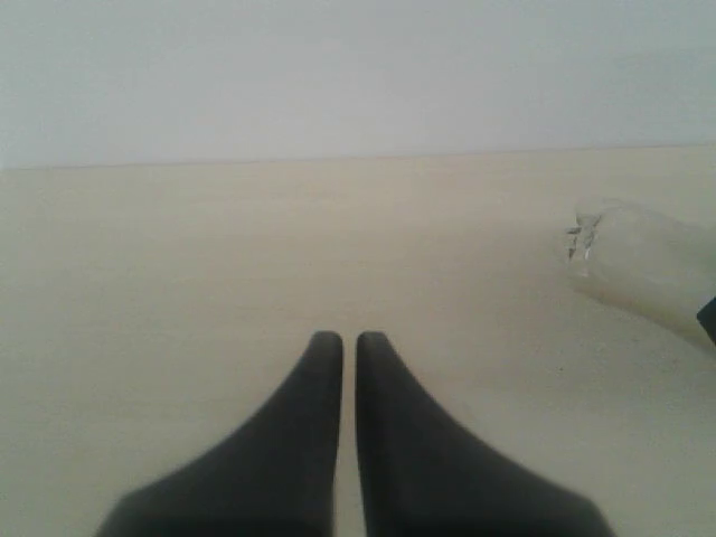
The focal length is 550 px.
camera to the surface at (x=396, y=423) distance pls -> 7.6 cm
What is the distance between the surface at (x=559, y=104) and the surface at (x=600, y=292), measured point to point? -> 27.6 cm
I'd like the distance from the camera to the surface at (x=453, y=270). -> 47.0 cm
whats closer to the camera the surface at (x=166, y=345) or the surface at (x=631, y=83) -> the surface at (x=166, y=345)
